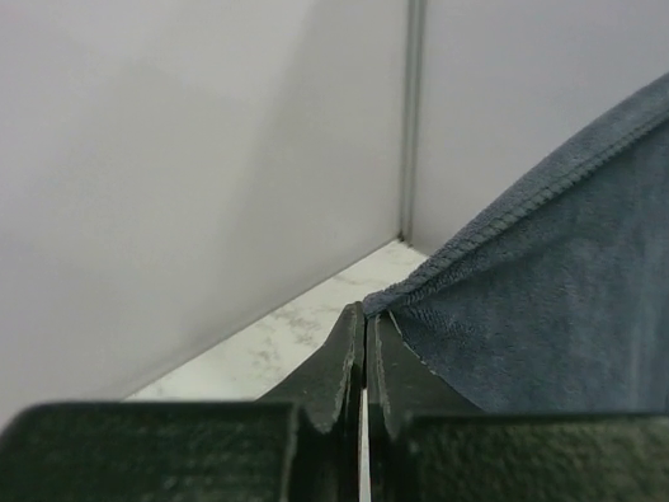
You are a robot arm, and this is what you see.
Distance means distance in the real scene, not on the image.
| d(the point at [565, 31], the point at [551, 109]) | 130 millimeters |
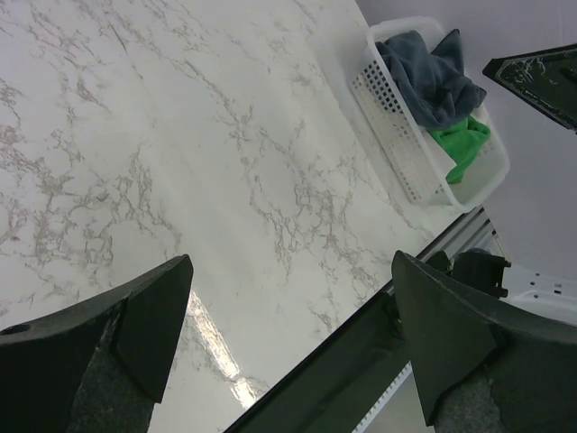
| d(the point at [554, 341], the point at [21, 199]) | 443 millimeters |
